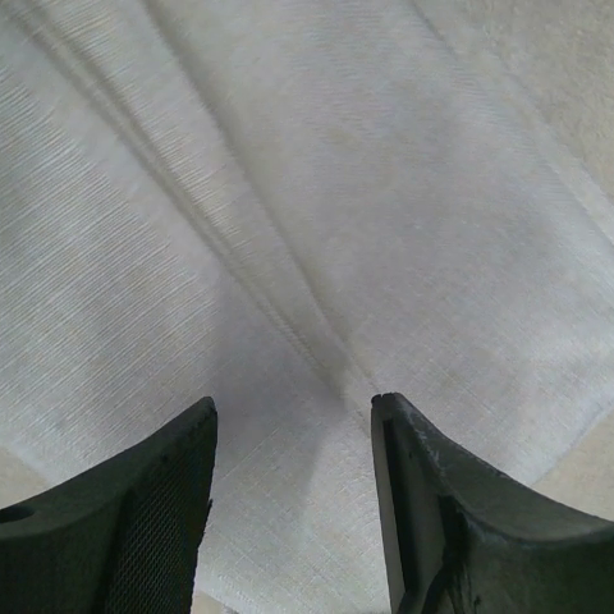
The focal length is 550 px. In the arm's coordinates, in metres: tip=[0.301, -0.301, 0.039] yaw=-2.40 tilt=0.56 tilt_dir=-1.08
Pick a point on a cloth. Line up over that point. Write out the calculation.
Cloth: pixel (141, 205)
Going straight down, the gripper lands at: (294, 371)
Error right in the image ≈ -0.041 m
Error up in the image ≈ 0.051 m
Image right, in the arm's axes = (cos(yaw), sin(yaw)) = (cos(-2.40), sin(-2.40)) = (-0.737, -0.675)
Image up, in the arm's axes = (-sin(yaw), cos(yaw)) = (0.675, -0.737)
Move = error right × image right + error up × image up = -0.041 × (-0.737, -0.675) + 0.051 × (0.675, -0.737) = (0.065, -0.010) m
Target = tip + move = (0.301, -0.301) + (0.065, -0.010) = (0.366, -0.311) m
Distance to move = √(0.065² + (-0.010)²) = 0.066 m
Lined up to begin with (within 0.02 m)? 0.066 ≥ 0.02, so no
